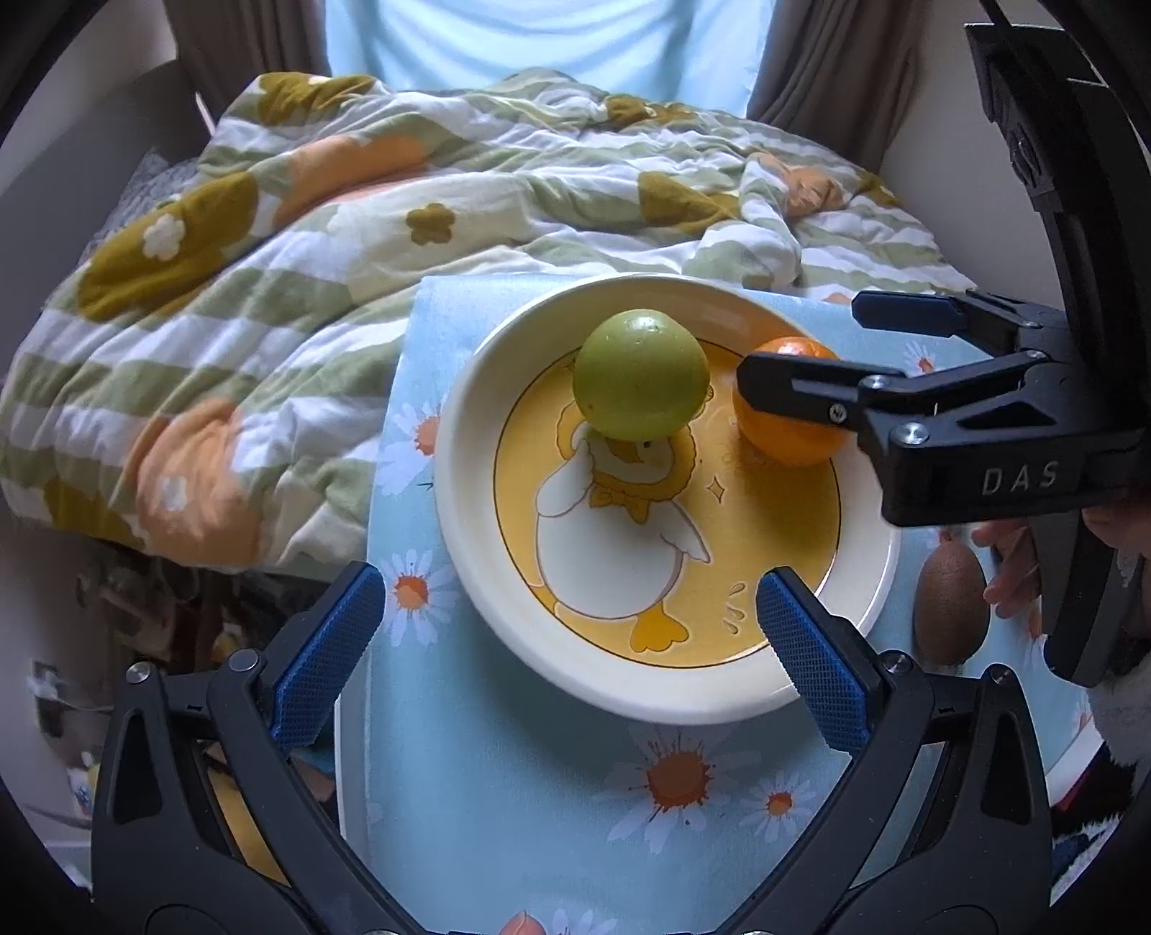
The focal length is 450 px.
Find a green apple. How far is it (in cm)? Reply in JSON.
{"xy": [641, 375], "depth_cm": 16.0}
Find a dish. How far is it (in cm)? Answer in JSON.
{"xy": [613, 566], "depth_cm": 16.9}
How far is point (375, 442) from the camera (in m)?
0.37
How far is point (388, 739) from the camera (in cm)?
13.0
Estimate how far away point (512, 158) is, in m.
0.63
